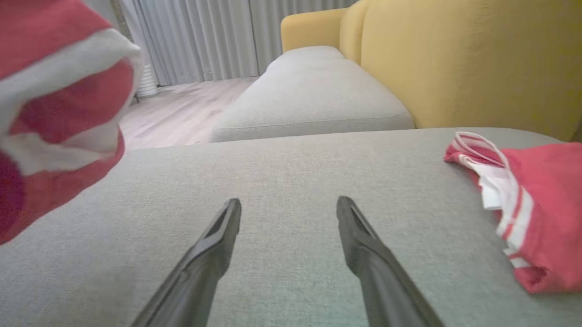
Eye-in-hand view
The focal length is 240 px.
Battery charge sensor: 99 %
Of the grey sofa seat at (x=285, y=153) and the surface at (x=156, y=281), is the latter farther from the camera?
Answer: No.
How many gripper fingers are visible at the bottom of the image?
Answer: Two gripper fingers.
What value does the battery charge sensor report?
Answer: The battery charge sensor reports 99 %.
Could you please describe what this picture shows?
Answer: The picture shows a grey sofa surface with a yellow backrest, red and white fabric at the left and right sides, dark gripper fingers in the foreground, and a grey curtain in the background.
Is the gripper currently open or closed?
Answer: The gripper is open.
